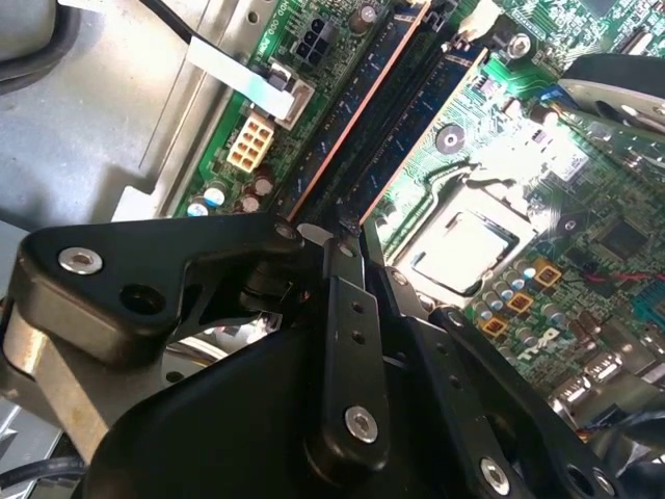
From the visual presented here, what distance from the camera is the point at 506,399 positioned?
9.3 centimetres

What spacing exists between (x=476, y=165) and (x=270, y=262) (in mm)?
106

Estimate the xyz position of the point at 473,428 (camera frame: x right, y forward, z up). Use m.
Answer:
(0.025, 0.072, -0.032)

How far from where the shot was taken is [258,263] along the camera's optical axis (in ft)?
0.34

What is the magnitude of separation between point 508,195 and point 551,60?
5.4 centimetres

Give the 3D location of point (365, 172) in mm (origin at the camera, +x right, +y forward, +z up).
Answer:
(13, 153, 28)

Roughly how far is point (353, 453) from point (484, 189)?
14.2cm

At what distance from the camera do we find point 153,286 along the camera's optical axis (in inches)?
2.87

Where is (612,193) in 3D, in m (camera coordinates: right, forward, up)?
(0.126, 0.183, 0.025)

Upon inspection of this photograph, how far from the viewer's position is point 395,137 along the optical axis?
143 mm

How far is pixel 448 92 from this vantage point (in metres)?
0.13

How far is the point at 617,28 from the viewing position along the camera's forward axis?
147mm

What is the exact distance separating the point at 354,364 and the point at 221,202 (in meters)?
0.11

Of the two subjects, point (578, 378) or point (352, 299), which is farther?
point (578, 378)

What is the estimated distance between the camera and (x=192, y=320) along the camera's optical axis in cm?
9.4

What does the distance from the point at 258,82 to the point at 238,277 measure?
0.07m

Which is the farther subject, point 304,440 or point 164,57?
point 164,57

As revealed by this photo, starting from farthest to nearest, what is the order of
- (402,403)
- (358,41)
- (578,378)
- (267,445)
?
(578,378) > (358,41) > (402,403) > (267,445)

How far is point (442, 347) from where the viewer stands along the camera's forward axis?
9.3 cm

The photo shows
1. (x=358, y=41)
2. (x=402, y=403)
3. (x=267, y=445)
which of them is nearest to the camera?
(x=267, y=445)

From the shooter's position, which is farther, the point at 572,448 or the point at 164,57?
the point at 164,57

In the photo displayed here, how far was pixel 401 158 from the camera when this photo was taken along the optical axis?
5.39 inches

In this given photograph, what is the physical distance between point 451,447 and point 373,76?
0.341 ft
